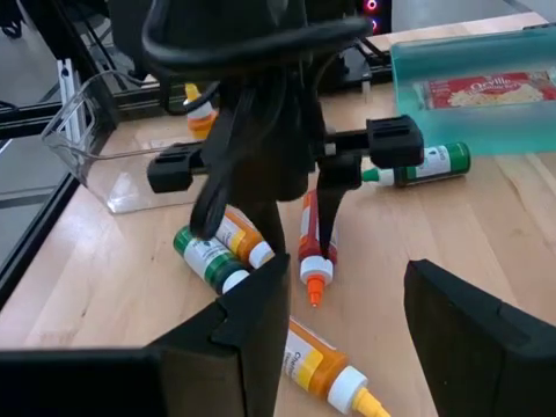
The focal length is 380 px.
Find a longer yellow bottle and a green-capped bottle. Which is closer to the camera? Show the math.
Longer yellow bottle: pixel (319, 368), depth ≈ 24.9 cm
Green-capped bottle: pixel (447, 161), depth ≈ 38.6 cm
Comparison: 24.9 < 38.6
Closer: longer yellow bottle
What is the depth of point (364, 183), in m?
0.422
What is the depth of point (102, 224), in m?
0.433
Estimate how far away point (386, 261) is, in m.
0.343
